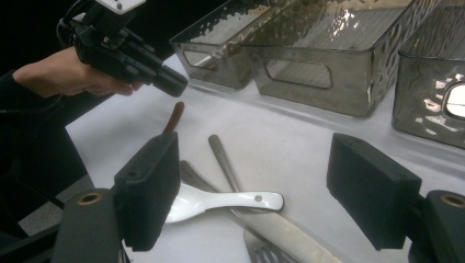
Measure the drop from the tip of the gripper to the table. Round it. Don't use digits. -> Eleven centimetres
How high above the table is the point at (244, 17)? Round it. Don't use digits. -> Three centimetres
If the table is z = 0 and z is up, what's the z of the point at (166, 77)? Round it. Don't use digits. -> Seven centimetres
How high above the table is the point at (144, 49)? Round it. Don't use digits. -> Eleven centimetres
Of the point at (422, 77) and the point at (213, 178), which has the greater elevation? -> The point at (422, 77)
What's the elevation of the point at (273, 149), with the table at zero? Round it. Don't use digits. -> Zero centimetres
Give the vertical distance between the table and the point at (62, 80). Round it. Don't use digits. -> Twelve centimetres
